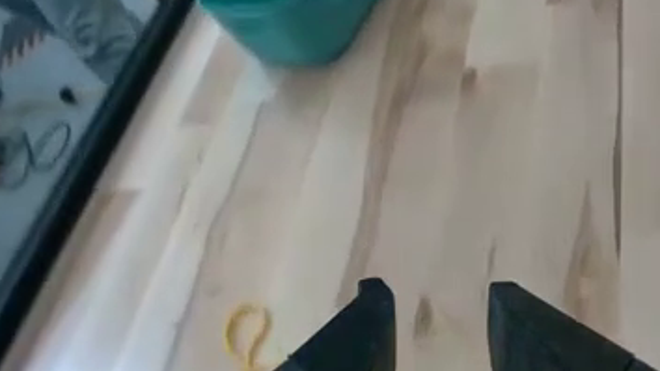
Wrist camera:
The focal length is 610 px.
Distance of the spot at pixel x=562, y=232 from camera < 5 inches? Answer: No.
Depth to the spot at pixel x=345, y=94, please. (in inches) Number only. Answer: 15.2
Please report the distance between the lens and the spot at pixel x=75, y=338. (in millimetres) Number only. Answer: 374
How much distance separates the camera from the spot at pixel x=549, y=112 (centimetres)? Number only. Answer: 30.2
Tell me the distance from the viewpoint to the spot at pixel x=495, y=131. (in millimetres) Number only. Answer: 312
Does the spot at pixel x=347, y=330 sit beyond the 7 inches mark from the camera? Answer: No.
